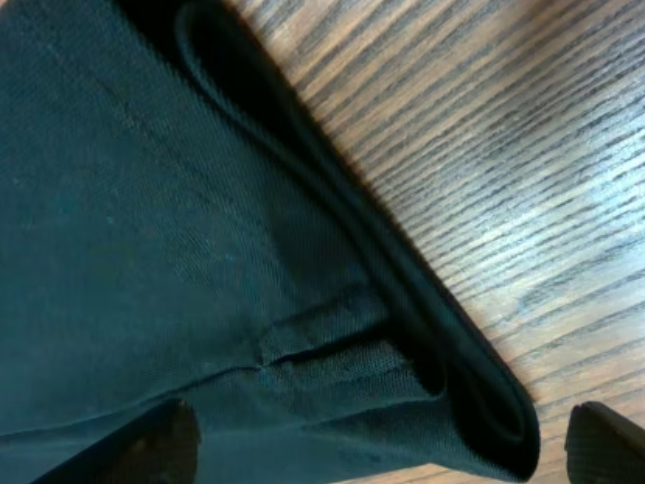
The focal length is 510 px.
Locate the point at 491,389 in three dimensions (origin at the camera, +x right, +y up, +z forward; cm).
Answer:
(5.3, -4.6, 15.3)

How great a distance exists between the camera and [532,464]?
0.559ft

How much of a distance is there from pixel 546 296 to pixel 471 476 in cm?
10.4

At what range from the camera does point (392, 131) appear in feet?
0.359

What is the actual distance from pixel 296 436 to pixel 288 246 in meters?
0.097

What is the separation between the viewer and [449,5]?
0.090 m

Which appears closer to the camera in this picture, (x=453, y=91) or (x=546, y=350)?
(x=453, y=91)

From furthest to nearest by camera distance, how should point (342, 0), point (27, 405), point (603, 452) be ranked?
point (27, 405)
point (342, 0)
point (603, 452)

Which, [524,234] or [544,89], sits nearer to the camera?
[544,89]

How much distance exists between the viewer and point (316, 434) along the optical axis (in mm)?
185

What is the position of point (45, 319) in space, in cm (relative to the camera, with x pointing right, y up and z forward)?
(-9.1, -2.6, 17.9)

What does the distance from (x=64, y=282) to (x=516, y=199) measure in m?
0.136

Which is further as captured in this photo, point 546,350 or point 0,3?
point 546,350

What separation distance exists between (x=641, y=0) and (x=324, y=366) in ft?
0.375

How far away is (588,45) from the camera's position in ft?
0.286

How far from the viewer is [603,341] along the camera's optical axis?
0.430 feet

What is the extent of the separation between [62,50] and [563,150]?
0.106 meters

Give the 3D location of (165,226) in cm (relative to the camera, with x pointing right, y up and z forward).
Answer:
(-4.0, 0.4, 13.6)

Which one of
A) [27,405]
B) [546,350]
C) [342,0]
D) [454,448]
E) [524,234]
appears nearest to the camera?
[342,0]

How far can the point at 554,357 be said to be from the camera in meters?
0.140

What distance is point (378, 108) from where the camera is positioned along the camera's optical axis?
10.7cm

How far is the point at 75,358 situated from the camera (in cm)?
18.9
